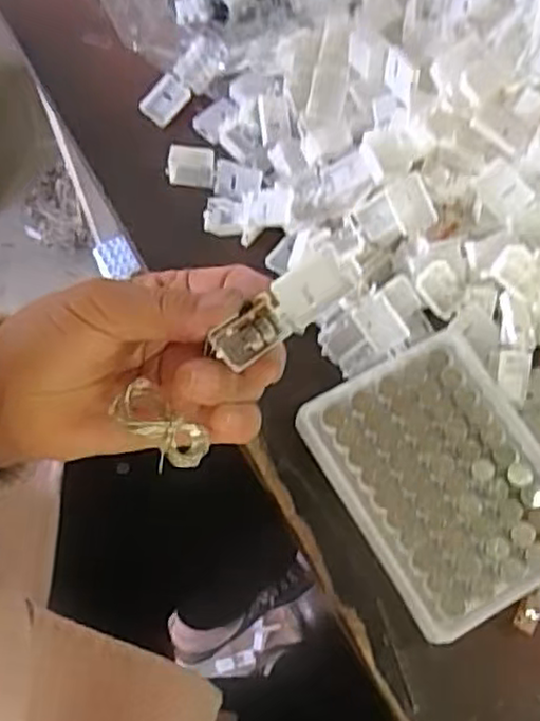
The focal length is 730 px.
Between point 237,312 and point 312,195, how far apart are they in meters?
0.176

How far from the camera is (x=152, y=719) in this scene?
356 millimetres

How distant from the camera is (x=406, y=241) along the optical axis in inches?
15.64

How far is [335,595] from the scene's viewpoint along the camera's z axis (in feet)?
1.147

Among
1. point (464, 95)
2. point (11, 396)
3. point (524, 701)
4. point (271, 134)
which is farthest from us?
point (271, 134)

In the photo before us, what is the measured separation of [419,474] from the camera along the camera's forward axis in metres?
0.353

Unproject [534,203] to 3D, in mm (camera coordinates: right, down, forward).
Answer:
(133, -77, 385)

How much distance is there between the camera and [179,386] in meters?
0.256

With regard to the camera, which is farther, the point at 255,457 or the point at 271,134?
the point at 271,134

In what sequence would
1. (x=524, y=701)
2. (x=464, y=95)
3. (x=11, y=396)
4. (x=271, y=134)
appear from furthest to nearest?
(x=271, y=134), (x=464, y=95), (x=524, y=701), (x=11, y=396)

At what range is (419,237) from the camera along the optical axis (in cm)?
39.1

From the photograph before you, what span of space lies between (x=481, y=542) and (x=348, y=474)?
70mm

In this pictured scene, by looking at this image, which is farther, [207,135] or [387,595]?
[207,135]

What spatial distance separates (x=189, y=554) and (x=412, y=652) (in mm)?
503

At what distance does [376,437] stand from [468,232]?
123 mm

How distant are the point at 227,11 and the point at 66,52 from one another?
0.343 ft

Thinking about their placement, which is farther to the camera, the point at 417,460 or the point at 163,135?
the point at 163,135

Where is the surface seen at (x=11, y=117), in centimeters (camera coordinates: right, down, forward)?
(-47.0, -43.1, 139.6)

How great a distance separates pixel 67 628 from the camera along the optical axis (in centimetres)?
37.2

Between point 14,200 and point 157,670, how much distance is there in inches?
40.95

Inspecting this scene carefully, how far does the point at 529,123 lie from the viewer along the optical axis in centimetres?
37.3

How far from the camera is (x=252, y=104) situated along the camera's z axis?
455mm

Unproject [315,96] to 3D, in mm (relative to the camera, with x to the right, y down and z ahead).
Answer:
(25, -142, 426)
